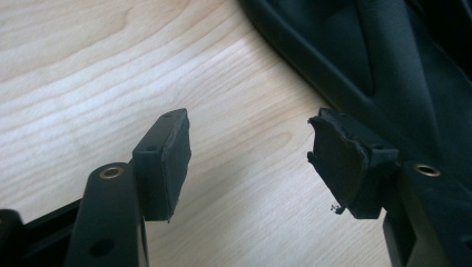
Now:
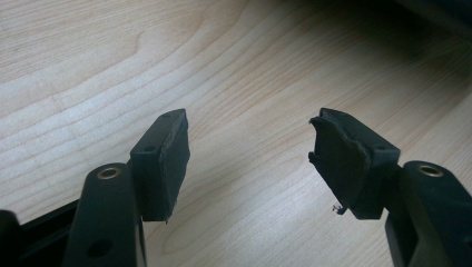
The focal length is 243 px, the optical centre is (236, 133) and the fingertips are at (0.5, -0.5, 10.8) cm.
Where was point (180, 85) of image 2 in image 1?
[168, 60]
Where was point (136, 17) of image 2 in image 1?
out of view
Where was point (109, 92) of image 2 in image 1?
[97, 66]
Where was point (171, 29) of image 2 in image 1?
[160, 6]
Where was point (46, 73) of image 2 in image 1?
[33, 46]
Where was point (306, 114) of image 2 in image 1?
[296, 91]
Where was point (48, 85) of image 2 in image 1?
[35, 57]
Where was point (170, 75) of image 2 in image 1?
[158, 51]
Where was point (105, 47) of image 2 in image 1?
[93, 22]
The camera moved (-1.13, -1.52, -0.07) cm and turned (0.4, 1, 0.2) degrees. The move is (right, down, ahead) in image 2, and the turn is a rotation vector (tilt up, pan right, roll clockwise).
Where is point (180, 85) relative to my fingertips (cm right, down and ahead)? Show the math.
Same point in image 1: (168, 60)
Lens distortion: small
With the camera's turn undone = (168, 60) rotated by (-0.4, -1, -0.2) degrees = (163, 62)
Parallax in y = 62 − 85 = -23 px
Pixels from centre = 62 − 133 = -71 px
Depth = (focal length × move down − pixels from centre × move ahead) / parallax = (243 × (-1.52) − (-71) × (-0.07)) / (-23) = (-369.36 − 4.97) / (-23) = -374.33 / (-23) = 16.3 cm
Right of the camera = (x − centre x) × depth / focal length = (180 − 236) × 16.3 / 243 = -3.8 cm
Down from the camera = (y − centre y) × depth / focal length = (85 − 133) × 16.3 / 243 = -3.2 cm
From the fingertips = (right, down, depth) − fingertips = (-3.8, -3.2, 16.3) − (0.5, -0.5, 10.8) = (-4.3, -2.7, 5.5) cm
Would closing now pinch that exact spot? no
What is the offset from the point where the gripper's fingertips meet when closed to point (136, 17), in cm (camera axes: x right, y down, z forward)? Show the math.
Same point in image 1: out of view, so can't triangulate
Depth ≈ 17.0 cm
Right of the camera ≈ -7.1 cm
Down from the camera ≈ -8.3 cm
From the fingertips = (right, down, depth) − fingertips = (-7.1, -8.3, 17.0) − (0.5, -0.5, 10.8) = (-7.6, -7.8, 6.2) cm
Would closing now pinch that exact spot? no
